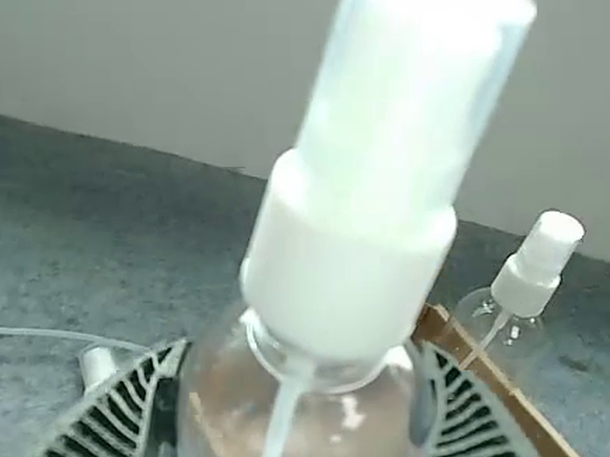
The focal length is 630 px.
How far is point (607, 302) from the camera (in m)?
0.473
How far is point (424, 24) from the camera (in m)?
0.063
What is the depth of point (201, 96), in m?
0.477
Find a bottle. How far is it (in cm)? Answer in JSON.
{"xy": [495, 318], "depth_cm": 28.1}
